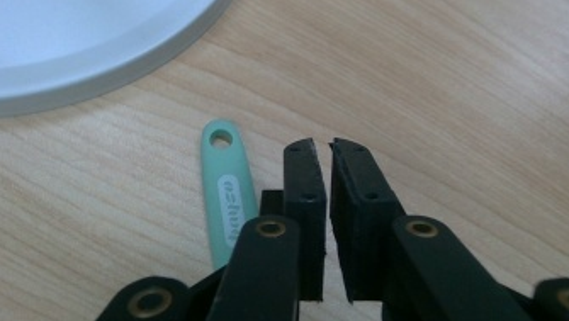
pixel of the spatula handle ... (226, 189)
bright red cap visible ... N
